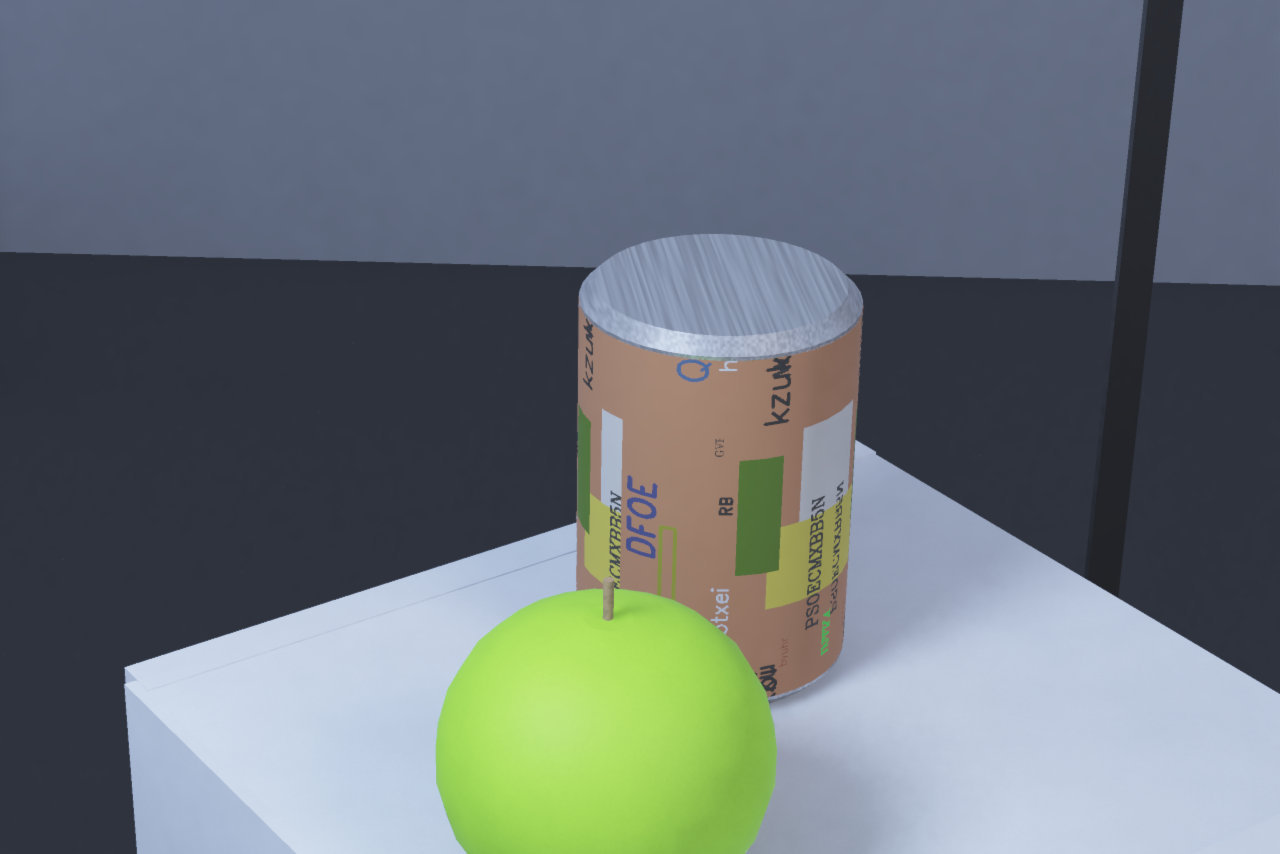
How far does the can near (723, 440) lie from the point of view of this shot in centimetres?
Answer: 70.2
Compute the depth of the surface at (819, 438) in camera coordinates. Use centimetres.
Answer: 71.3
Is distance camera to the surface at (1222, 713) smaller than 30 cm? True or false?
Answer: false
depth from camera for the surface at (409, 477)
Use centimetres.
Answer: 347.5
